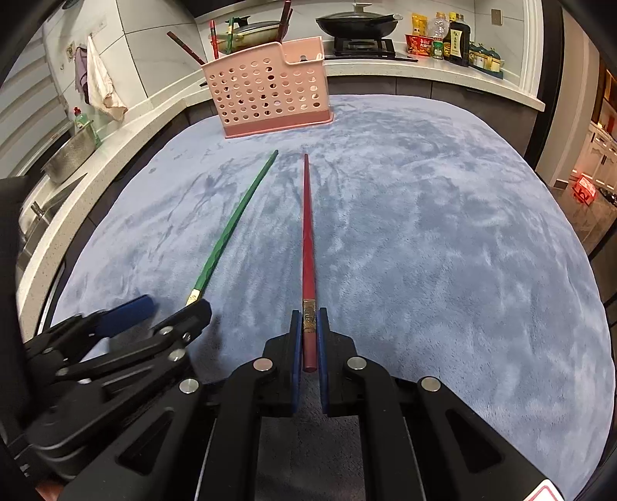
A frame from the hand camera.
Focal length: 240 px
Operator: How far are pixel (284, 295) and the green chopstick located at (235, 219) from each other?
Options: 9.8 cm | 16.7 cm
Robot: 9.8 cm
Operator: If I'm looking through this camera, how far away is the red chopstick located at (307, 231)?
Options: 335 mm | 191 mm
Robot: 191 mm
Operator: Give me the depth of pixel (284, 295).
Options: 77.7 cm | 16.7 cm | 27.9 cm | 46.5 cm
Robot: 16.7 cm
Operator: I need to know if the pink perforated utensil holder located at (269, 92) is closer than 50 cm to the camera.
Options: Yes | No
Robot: Yes
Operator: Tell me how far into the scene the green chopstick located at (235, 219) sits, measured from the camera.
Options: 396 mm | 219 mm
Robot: 219 mm
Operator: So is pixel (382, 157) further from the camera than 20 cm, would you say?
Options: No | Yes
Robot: Yes
